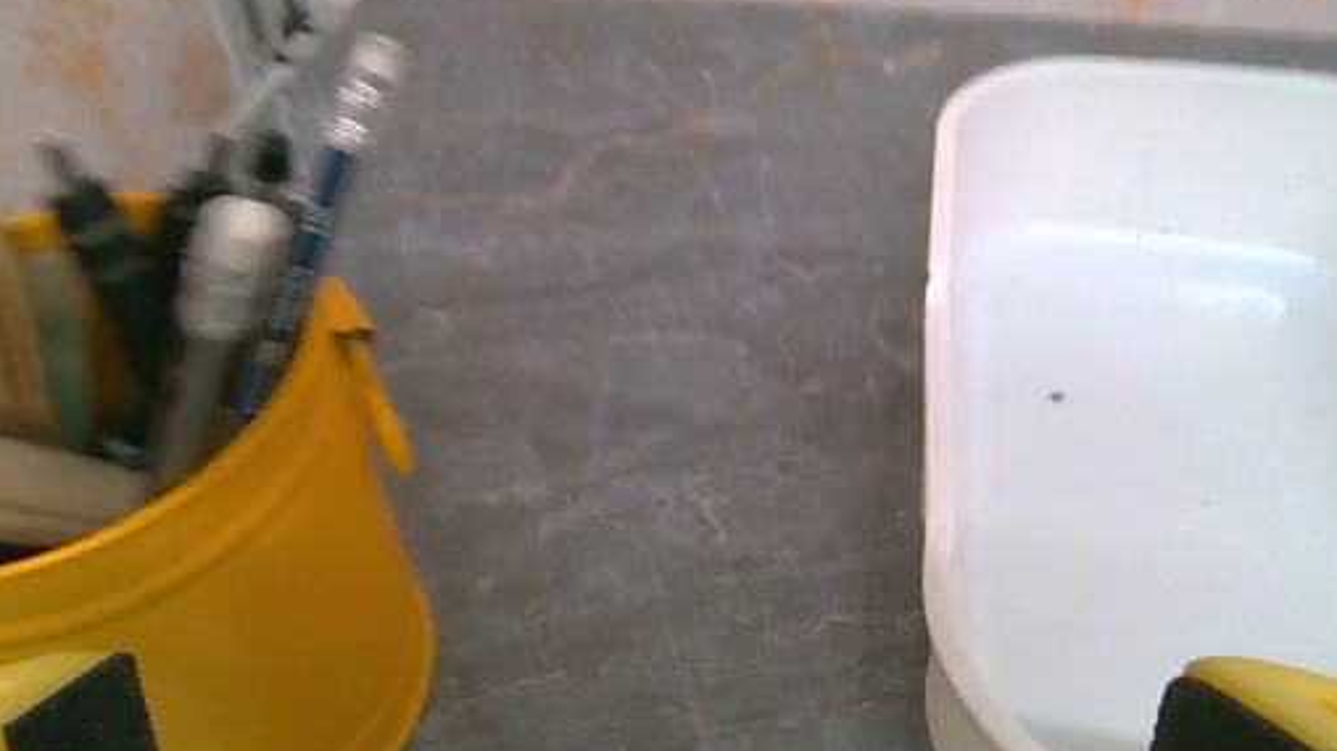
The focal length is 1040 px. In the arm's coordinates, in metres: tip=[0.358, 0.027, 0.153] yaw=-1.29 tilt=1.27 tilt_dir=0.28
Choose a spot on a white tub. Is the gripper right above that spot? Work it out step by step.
White tub: pixel (1211, 280)
Spot straight below the gripper: below the picture
Error right in the picture ≈ 0.178 m
Error up in the picture ≈ 0.210 m
Picture right, in the arm's axes = (cos(yaw), sin(yaw)) = (cos(-1.29), sin(-1.29)) = (0.277, -0.961)
Picture up, in the arm's axes = (-sin(yaw), cos(yaw)) = (0.961, 0.277)
Move = error right × picture right + error up × picture up = 0.178 × (0.277, -0.961) + 0.210 × (0.961, 0.277) = (0.251, -0.113) m
Target = tip + move = (0.358, 0.027) + (0.251, -0.113) = (0.609, -0.086) m
Length of the move = √(0.251² + (-0.113)²) = 0.275 m
Lined up (within 0.02 m)? 0.275 ≥ 0.02, so no
